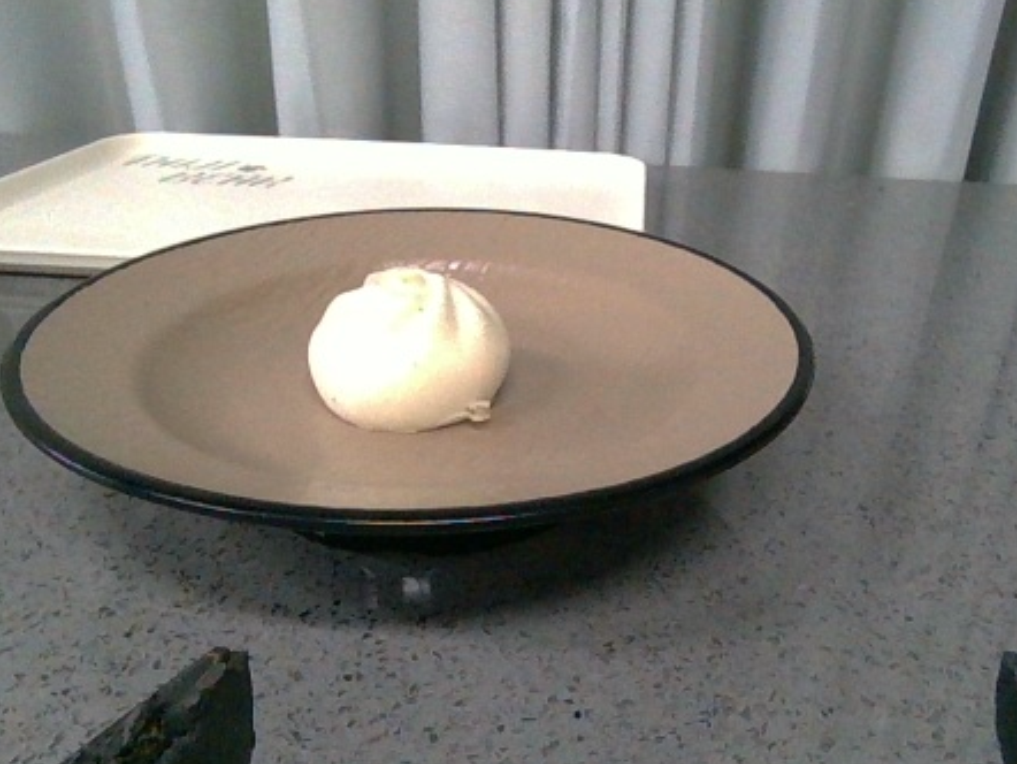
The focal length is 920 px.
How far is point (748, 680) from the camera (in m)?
0.21
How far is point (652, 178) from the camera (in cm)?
64.0
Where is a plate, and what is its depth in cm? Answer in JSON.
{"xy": [659, 367], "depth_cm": 28.7}
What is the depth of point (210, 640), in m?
0.22
